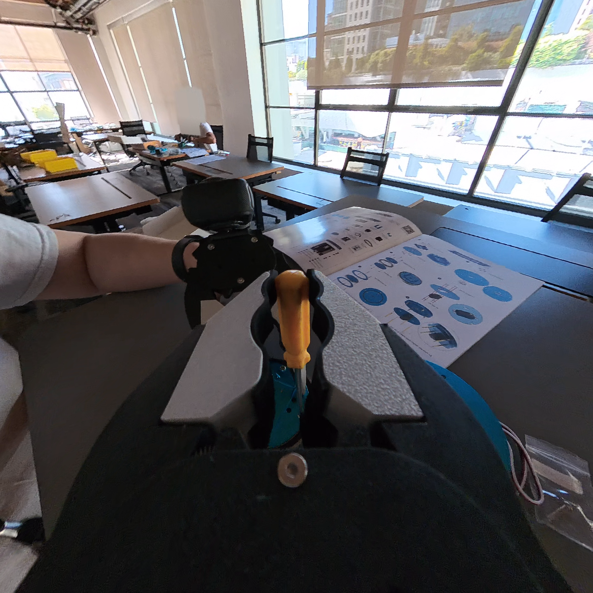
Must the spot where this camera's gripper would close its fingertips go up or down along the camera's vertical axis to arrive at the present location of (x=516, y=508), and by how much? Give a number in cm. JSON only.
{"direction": "down", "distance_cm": 5.4}

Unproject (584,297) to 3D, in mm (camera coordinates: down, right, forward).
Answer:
(2, 412, 355)

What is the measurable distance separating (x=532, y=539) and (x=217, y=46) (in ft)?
20.105

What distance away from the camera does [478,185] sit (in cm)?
290.5

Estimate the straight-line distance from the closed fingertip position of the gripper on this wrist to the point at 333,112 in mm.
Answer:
4501

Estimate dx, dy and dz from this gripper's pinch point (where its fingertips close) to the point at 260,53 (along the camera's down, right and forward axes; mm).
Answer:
(-3930, -582, 3880)

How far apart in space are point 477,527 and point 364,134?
4.310 m

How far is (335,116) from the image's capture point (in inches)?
145.82

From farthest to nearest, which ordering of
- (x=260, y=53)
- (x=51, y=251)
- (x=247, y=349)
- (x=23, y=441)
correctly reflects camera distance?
(x=260, y=53)
(x=51, y=251)
(x=23, y=441)
(x=247, y=349)

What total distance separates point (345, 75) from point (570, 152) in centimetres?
265.4

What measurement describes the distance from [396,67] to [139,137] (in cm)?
367.2

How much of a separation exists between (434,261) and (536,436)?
0.285 meters

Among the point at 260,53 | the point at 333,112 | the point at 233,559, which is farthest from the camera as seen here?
the point at 260,53

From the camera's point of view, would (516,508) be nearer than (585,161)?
Yes

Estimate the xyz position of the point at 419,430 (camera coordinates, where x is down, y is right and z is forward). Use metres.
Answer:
(0.033, 0.030, 0.061)

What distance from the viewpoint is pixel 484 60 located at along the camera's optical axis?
2.393m

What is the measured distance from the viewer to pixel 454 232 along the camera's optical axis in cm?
51.9

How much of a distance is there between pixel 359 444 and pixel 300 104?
16.641 ft

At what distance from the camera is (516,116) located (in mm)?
2442

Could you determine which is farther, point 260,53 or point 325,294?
point 260,53

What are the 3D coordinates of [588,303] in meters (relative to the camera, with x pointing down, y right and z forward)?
(0.009, 0.405, 0.344)

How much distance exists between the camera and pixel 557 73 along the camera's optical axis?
215.4 centimetres

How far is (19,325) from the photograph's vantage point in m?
1.962

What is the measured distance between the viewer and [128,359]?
0.289 metres

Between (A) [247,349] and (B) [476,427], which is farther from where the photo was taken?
(A) [247,349]

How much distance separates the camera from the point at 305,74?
12.265 feet

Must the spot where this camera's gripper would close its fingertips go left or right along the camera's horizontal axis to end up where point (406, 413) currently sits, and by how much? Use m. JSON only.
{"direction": "right", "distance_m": 0.030}
